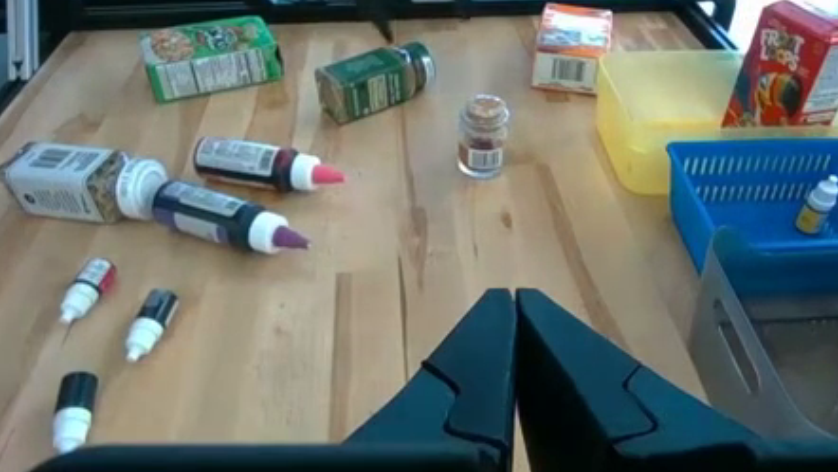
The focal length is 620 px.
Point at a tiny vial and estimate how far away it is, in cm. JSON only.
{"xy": [484, 112], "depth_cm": 48.3}
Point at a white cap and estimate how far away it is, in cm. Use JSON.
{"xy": [143, 173], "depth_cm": 44.1}
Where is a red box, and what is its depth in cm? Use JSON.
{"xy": [804, 55], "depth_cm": 45.8}
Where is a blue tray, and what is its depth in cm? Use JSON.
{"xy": [746, 181], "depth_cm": 47.1}
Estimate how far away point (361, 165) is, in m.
0.520
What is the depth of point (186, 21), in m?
0.716
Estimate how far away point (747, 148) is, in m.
0.456
